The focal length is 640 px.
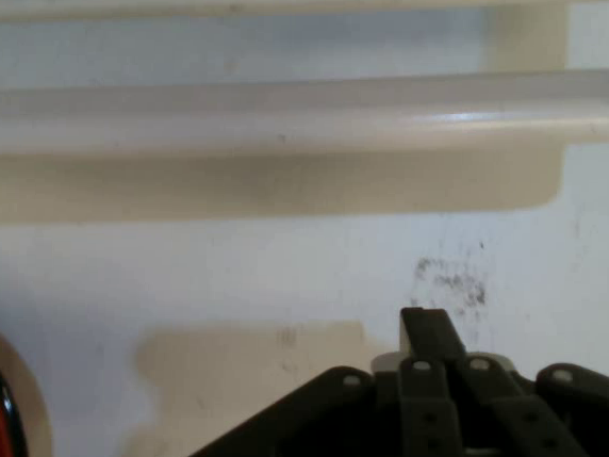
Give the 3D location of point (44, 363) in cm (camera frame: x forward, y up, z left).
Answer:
(30.1, -6.3, 12.0)

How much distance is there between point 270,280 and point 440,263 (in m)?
0.079

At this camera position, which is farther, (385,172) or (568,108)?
(385,172)

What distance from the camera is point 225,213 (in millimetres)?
304

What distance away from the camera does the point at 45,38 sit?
31.3 centimetres

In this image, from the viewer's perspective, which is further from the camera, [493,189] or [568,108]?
[493,189]

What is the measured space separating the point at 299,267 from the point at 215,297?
1.64 inches

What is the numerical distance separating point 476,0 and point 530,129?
0.055m

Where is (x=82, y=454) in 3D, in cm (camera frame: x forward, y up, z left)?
(29.7, -10.3, 10.1)

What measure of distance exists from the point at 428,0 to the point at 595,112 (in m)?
0.069

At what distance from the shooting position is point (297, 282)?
30.0 centimetres

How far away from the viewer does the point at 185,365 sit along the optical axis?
299 mm

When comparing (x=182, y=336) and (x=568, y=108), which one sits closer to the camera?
(x=568, y=108)

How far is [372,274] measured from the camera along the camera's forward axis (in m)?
0.299

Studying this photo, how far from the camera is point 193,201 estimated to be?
305 mm

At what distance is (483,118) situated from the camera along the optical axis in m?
0.193

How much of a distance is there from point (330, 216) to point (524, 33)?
0.414 ft

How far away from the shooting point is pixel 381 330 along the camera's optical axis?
0.297 metres

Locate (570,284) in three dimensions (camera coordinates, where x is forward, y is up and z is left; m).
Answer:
(0.296, -0.026, -0.122)

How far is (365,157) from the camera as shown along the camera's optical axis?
30.4 cm

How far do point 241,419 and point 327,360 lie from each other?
48 mm
